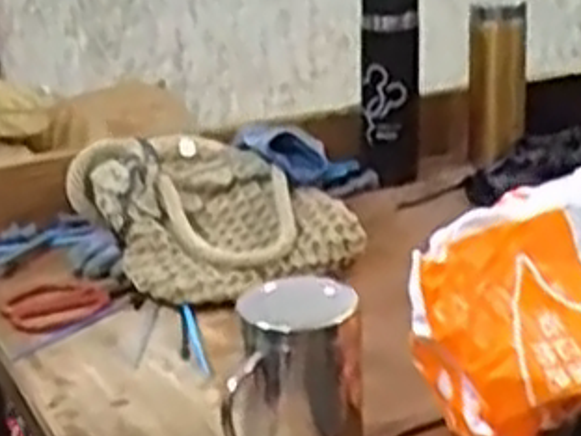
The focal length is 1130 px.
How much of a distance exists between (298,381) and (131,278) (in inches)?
12.41

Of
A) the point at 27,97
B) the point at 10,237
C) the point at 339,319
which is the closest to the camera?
the point at 339,319

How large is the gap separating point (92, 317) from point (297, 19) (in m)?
1.90

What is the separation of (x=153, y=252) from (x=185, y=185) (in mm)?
98

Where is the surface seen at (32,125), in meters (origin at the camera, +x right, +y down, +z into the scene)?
(-0.544, -0.195, 2.365)

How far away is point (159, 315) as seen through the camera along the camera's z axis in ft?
3.17

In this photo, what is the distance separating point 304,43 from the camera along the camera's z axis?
2.83m

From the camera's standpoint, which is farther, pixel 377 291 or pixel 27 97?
pixel 27 97

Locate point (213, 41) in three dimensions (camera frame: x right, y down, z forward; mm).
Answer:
(-185, -419, 2716)

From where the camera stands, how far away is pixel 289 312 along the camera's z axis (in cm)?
70.2

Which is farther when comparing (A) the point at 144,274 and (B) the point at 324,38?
(B) the point at 324,38

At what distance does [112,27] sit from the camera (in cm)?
256.5

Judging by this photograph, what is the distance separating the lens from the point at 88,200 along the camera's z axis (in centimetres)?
105.2

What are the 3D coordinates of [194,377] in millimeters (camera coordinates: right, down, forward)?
(-74, 124, 871)

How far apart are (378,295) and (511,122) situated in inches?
13.80

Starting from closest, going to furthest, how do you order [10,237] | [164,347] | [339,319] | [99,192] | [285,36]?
[339,319] < [164,347] < [99,192] < [10,237] < [285,36]

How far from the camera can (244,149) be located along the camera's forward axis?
112.9 cm

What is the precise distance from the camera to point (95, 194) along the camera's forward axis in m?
1.03

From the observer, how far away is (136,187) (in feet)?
3.40

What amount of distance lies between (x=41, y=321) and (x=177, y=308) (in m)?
0.12

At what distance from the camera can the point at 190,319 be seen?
0.95 meters

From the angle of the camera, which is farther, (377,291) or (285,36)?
(285,36)

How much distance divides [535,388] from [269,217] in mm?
445
